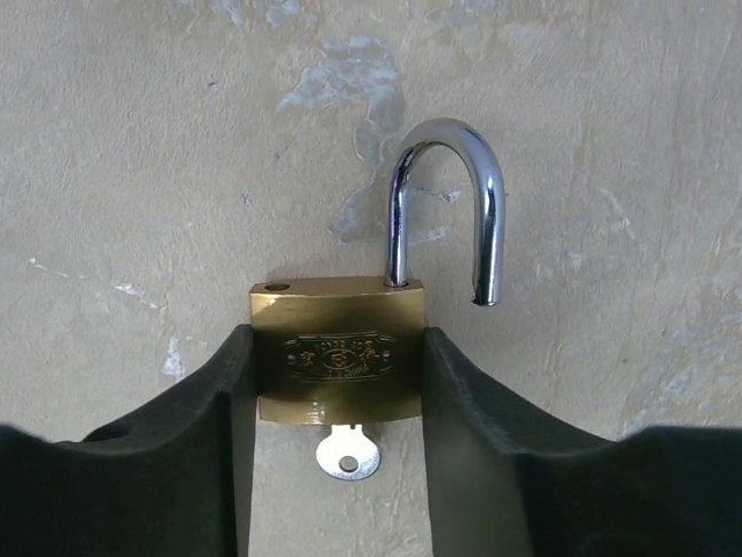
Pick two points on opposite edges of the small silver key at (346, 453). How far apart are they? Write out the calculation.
Physical size ≈ 2.0 cm
Edge pixels: (317, 453), (379, 453)
Size in pixels = 379 − 317 = 62 px
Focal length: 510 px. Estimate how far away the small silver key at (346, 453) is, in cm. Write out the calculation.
Depth = focal length × physical size / size in pixels = 510 × 2.0 / 62 = 16.5 cm
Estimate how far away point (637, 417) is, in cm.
16.0
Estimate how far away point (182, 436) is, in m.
0.07
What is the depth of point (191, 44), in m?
0.13
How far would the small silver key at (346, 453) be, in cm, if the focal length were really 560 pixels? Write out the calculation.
Depth = focal length × physical size / size in pixels = 560 × 2.0 / 62 = 18.1 cm
